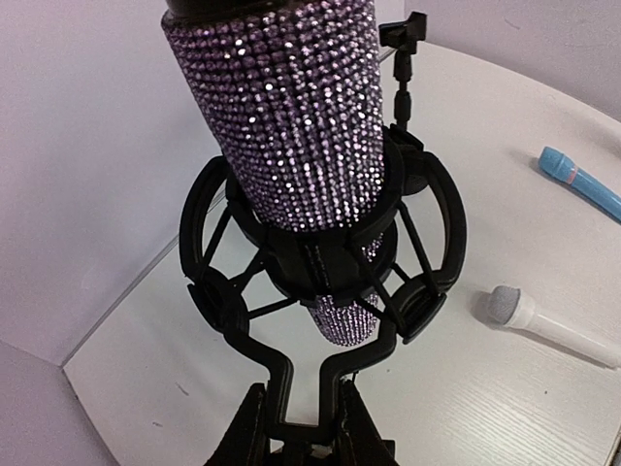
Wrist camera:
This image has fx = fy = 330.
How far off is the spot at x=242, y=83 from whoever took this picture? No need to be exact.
2 inches.
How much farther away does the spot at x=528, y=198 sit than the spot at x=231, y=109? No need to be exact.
15 inches.
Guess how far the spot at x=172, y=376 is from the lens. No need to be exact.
15 inches.
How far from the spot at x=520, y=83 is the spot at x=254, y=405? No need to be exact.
33 inches.
